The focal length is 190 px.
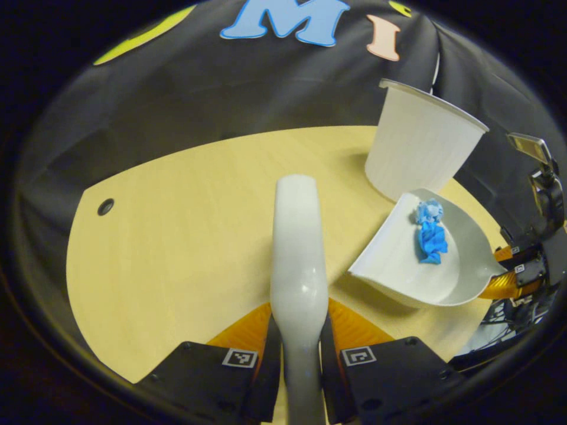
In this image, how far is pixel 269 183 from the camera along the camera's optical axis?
0.276m

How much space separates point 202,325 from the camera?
14.1 cm

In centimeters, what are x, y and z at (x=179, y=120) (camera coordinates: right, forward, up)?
(-23.9, 33.2, 23.6)

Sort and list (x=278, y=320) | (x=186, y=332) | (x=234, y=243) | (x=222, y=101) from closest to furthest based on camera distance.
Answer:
(x=278, y=320) → (x=186, y=332) → (x=234, y=243) → (x=222, y=101)

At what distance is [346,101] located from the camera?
45.3cm

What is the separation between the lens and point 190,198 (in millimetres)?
245

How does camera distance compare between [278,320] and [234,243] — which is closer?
[278,320]

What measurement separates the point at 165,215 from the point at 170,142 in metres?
0.260

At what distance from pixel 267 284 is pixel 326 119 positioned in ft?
1.725

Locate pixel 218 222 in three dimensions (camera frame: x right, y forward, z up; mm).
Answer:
(-80, 221, -13)

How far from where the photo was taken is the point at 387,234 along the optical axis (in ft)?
0.742

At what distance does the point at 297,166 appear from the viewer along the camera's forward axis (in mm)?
310

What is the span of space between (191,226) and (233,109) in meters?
0.337

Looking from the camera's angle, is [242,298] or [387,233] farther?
[387,233]

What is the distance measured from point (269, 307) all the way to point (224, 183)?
0.211 meters

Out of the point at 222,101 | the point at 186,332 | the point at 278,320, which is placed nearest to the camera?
the point at 278,320

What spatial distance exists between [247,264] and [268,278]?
0.027 metres

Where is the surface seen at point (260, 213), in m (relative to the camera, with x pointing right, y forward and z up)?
(-0.029, 0.236, -0.001)

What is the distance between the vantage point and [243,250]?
0.198 m

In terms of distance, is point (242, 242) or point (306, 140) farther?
point (306, 140)

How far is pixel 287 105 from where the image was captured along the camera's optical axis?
1.371 ft

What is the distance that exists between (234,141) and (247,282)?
12.45 inches

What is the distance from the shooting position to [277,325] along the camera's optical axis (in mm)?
95
